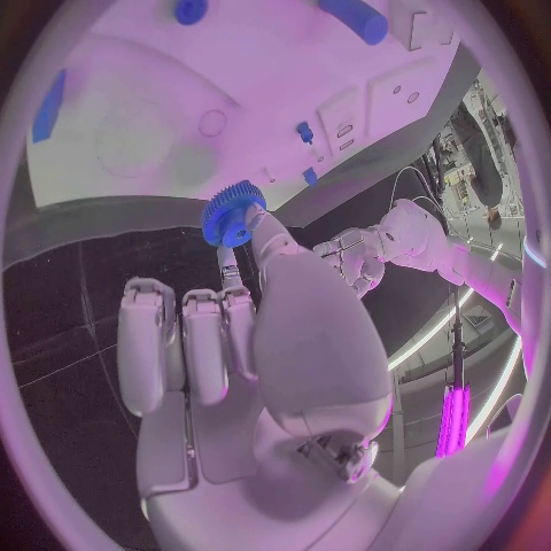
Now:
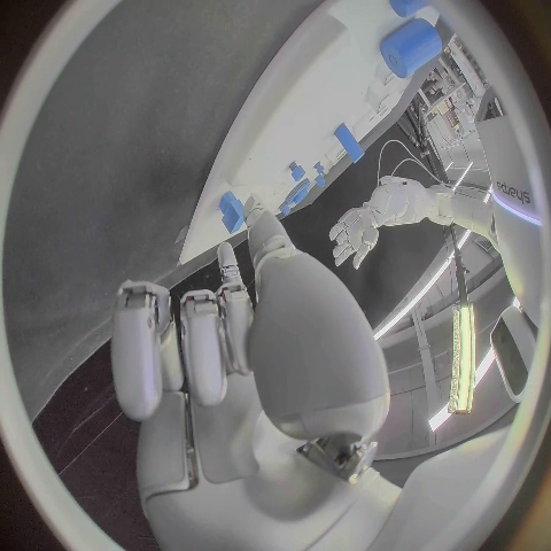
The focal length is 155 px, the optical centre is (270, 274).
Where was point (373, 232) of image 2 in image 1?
[378, 265]
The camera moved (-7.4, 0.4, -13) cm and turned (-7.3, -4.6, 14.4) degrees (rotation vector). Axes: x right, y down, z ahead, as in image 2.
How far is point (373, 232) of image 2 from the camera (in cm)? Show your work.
Match in image 1: (378, 265)
Lens distortion: too large to triangulate
Estimated depth: about 30.9 cm
